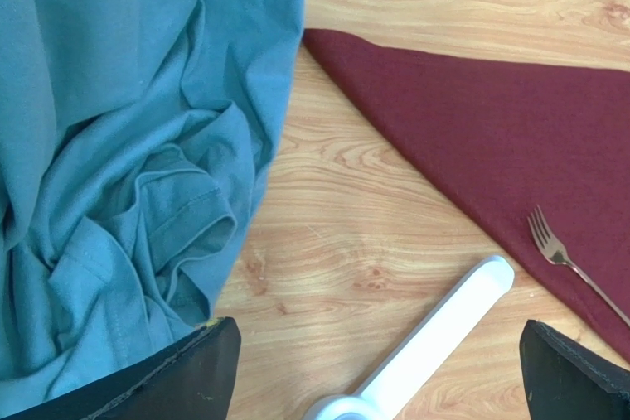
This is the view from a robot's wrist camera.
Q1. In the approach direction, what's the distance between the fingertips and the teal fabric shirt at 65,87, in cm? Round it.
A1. Approx. 16 centimeters.

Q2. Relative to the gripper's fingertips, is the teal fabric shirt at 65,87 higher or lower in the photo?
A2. The teal fabric shirt at 65,87 is higher in the photo.

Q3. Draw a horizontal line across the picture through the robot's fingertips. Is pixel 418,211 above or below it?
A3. In the picture, pixel 418,211 is above the robot's fingertips.

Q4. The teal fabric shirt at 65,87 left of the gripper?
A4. Yep.

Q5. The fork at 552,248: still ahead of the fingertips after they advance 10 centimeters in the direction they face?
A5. Yep.

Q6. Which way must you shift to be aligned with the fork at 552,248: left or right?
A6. I'd say right.

